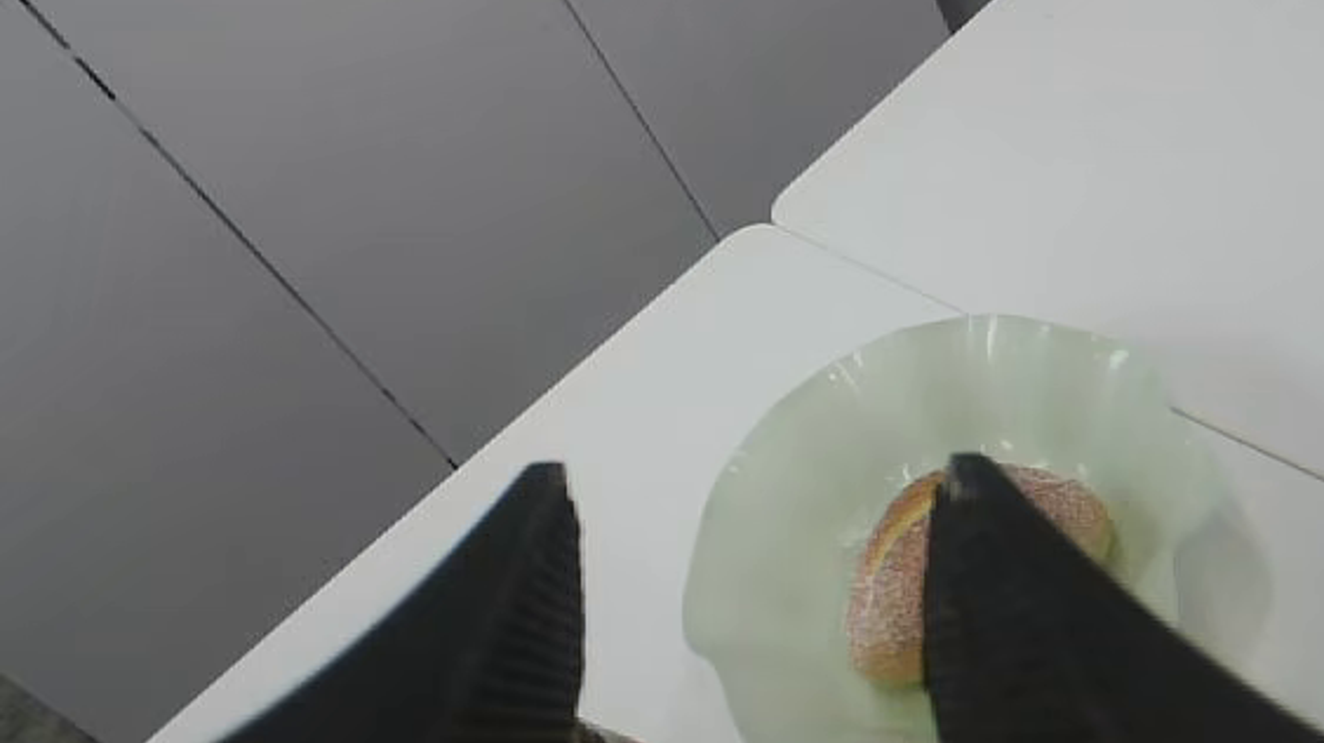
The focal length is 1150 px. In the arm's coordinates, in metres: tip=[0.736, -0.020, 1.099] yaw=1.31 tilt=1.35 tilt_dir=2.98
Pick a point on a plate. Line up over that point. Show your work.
Plate: pixel (803, 553)
Spot straight below the gripper: below the picture
Gap right in the picture ~ -0.104 m
Gap up in the picture ~ 0.250 m
Picture right, in the arm's axes = (cos(yaw), sin(yaw)) = (cos(1.31), sin(1.31)) = (0.258, 0.966)
Picture up, in the arm's axes = (-sin(yaw), cos(yaw)) = (-0.966, 0.258)
Move = gap right * picture right + gap up * picture up = -0.104 * (0.258, 0.966) + 0.250 * (-0.966, 0.258) = (-0.268, -0.036) m
Goal = tip + move = (0.736, -0.020) + (-0.268, -0.036) = (0.468, -0.056) m
Distance to move = sqrt((-0.268)**2 + (-0.036)**2) = 0.270 m
Lined up to begin with (within 0.02 m)? 0.270 >= 0.02, so no
